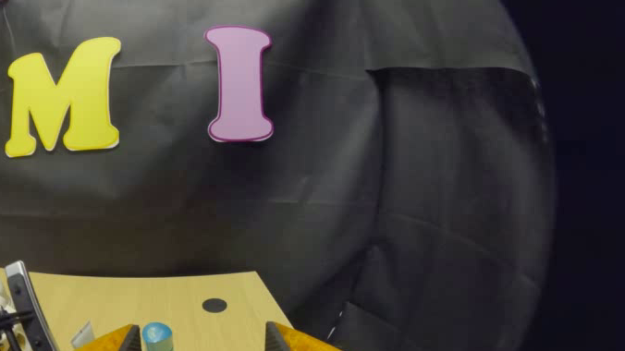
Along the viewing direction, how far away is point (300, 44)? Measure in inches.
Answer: Around 31.9 in.
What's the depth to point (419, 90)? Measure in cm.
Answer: It's roughly 85.4 cm from the lens.
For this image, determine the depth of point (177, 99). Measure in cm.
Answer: 65.9 cm, roughly.
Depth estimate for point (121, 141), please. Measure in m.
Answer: That's 0.619 m.
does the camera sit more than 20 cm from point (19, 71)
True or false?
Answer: True.
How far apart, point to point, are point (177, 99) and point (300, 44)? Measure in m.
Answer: It's about 0.398 m.
